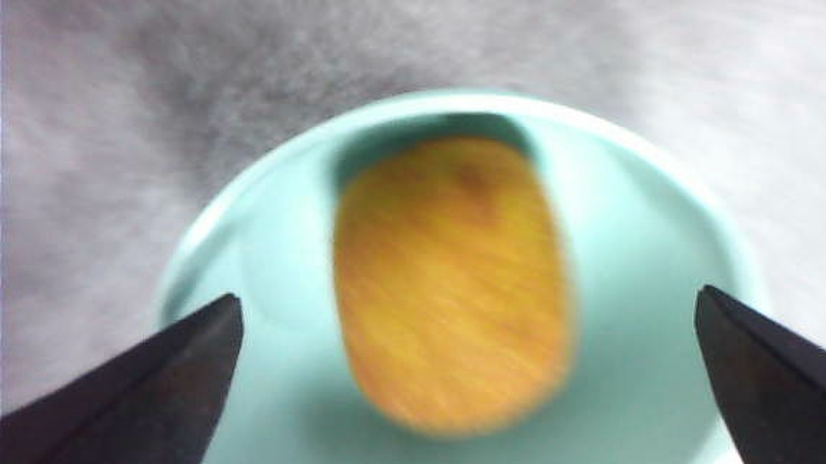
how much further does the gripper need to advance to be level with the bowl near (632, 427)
about 2.7 cm

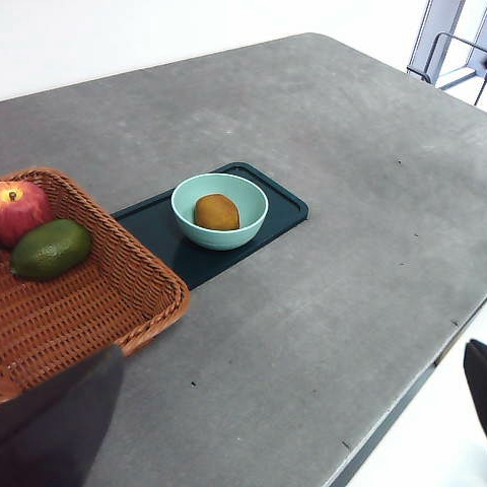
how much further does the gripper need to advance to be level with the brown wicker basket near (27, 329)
about 29.8 cm

